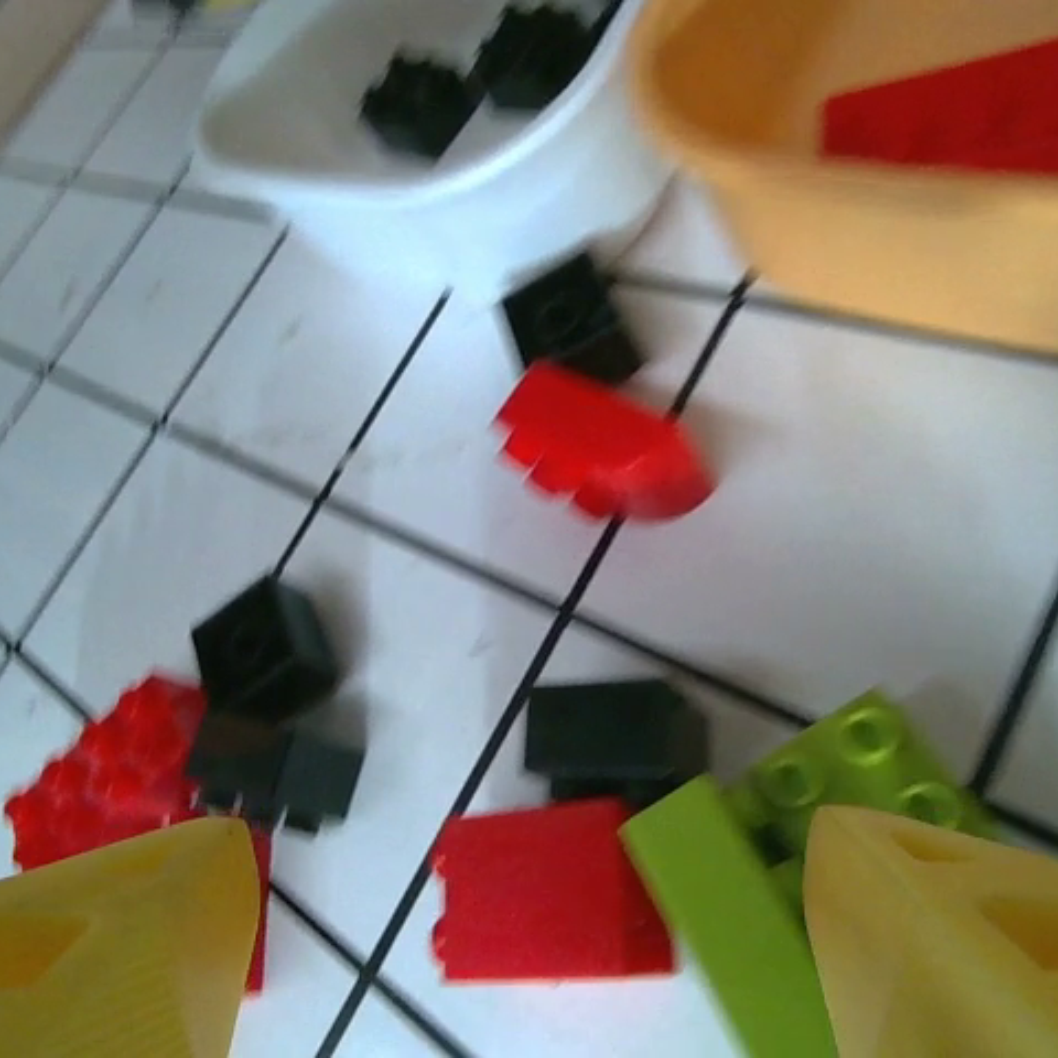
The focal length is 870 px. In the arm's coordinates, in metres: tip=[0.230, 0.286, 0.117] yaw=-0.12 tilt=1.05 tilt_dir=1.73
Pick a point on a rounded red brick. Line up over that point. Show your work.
Rounded red brick: pixel (600, 448)
Going straight down, the gripper lands at: (710, 925)
Offset right in the picture ≈ -0.012 m
Offset up in the picture ≈ 0.101 m
Picture right, in the arm's axes = (cos(yaw), sin(yaw)) = (cos(-0.12), sin(-0.12)) = (0.993, -0.120)
Picture up, in the arm's axes = (-sin(yaw), cos(yaw)) = (0.120, 0.993)
Move = offset right * picture right + offset up * picture up = -0.012 * (0.993, -0.120) + 0.101 * (0.120, 0.993) = (0.000, 0.102) m
Target = tip + move = (0.230, 0.286) + (0.000, 0.102) = (0.230, 0.388) m
Distance to move = sqrt(0.000^2 + 0.102^2) = 0.102 m
Lined up before moving (within 0.02 m)? 0.102 >= 0.02, so no
